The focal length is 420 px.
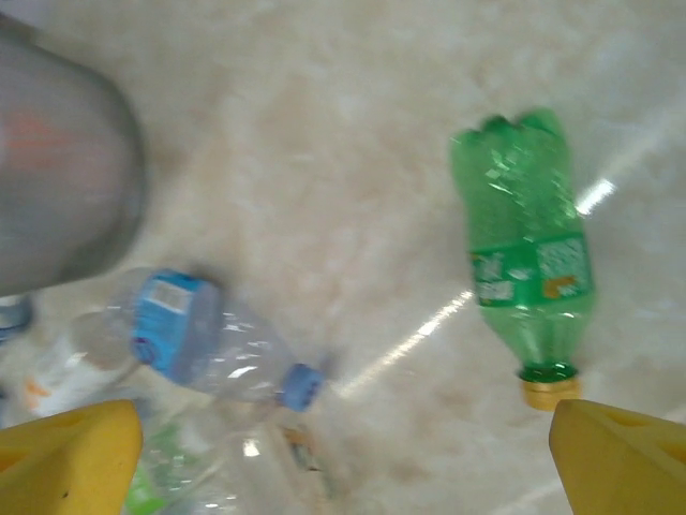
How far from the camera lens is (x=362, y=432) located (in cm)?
32.3

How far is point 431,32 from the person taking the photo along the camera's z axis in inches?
10.83

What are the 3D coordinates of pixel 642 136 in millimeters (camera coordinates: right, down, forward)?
(168, -70, 234)

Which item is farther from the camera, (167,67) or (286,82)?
(167,67)

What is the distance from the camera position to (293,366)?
1.004ft

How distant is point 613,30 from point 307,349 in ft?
0.945

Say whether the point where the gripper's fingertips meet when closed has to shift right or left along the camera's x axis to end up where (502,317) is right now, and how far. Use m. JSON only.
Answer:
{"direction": "right", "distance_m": 0.083}

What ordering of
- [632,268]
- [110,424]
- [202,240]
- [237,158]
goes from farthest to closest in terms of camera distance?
1. [202,240]
2. [237,158]
3. [632,268]
4. [110,424]

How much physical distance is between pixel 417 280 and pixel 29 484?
253 millimetres

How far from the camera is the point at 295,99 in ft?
1.049

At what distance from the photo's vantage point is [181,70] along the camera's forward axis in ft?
1.185

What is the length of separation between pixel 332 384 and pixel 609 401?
18.6 centimetres

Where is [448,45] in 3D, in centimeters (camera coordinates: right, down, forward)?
(6.8, -14.0, 27.1)

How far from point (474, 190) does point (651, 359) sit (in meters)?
0.143

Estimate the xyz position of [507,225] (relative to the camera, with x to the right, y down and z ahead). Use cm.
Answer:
(8.6, -1.9, 21.9)

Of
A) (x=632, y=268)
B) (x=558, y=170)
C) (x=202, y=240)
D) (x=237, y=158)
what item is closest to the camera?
(x=558, y=170)

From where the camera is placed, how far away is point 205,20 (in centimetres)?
34.7

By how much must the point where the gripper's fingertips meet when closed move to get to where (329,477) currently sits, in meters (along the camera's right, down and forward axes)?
(-0.011, 0.132, 0.232)

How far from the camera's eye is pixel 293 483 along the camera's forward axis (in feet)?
1.112

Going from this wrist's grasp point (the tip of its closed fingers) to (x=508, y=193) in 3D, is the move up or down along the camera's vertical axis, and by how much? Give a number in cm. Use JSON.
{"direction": "up", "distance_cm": 7.1}

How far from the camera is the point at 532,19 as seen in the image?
251 mm

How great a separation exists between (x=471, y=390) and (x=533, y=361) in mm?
70

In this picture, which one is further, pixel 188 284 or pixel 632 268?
pixel 188 284

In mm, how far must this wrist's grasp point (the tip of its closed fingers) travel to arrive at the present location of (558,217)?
170

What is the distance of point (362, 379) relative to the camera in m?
0.319

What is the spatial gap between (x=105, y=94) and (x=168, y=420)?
0.305 meters

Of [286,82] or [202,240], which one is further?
[202,240]
